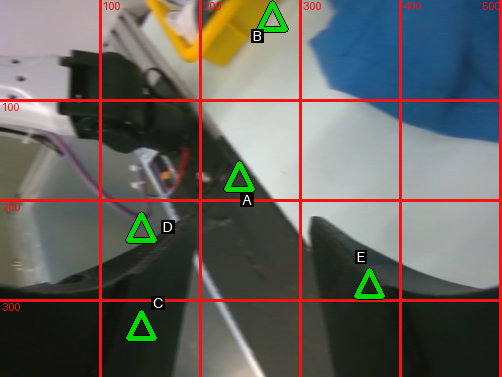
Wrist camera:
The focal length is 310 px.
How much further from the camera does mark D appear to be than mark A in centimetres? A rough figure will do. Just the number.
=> 9
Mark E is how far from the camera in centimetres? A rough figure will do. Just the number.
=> 7
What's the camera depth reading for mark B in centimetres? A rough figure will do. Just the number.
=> 36
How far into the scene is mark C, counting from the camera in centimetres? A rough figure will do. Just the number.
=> 8
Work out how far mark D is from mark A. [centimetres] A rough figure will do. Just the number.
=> 19
